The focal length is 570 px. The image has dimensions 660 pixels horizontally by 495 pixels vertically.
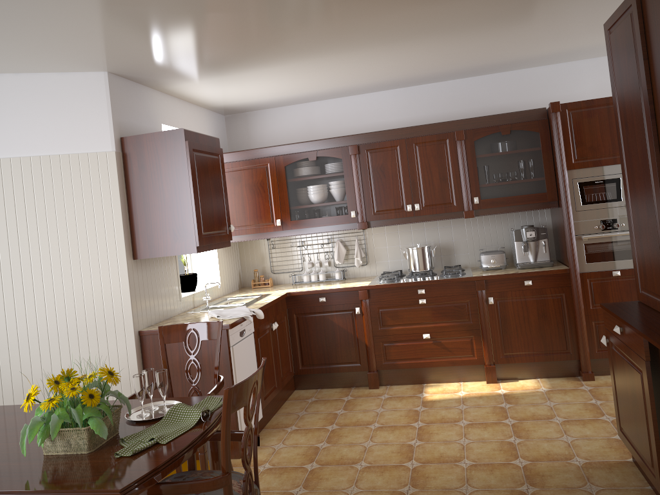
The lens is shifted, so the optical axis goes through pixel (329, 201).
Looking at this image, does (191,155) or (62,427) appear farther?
(191,155)

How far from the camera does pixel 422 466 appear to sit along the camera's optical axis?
10.0 feet

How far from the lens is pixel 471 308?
4.36m

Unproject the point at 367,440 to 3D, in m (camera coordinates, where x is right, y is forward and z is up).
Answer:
(0.23, 3.49, -1.46)

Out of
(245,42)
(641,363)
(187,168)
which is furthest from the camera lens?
(187,168)

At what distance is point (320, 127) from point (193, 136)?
1.76 meters

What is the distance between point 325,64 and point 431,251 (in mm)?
1763

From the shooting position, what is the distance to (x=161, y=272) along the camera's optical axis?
3.92 metres

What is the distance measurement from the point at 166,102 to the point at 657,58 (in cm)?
324

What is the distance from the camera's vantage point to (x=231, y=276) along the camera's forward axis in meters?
5.10

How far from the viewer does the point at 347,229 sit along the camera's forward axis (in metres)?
4.69

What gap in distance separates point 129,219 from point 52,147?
62 cm

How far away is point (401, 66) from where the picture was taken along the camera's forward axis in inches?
168

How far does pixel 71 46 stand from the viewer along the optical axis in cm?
303

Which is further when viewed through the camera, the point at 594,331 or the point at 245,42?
the point at 594,331

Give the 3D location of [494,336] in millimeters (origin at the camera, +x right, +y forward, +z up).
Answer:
(1244, 4323, -1023)

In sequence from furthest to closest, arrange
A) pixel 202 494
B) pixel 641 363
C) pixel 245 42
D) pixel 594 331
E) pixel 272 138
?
pixel 272 138 → pixel 594 331 → pixel 245 42 → pixel 641 363 → pixel 202 494

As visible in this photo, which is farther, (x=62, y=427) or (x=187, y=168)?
(x=187, y=168)

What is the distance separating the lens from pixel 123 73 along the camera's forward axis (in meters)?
3.63

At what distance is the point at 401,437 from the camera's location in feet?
11.4

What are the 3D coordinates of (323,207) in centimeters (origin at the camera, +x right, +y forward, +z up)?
(-5, 473, -5)

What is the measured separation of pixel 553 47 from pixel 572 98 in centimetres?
71

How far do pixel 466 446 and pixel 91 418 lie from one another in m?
2.25
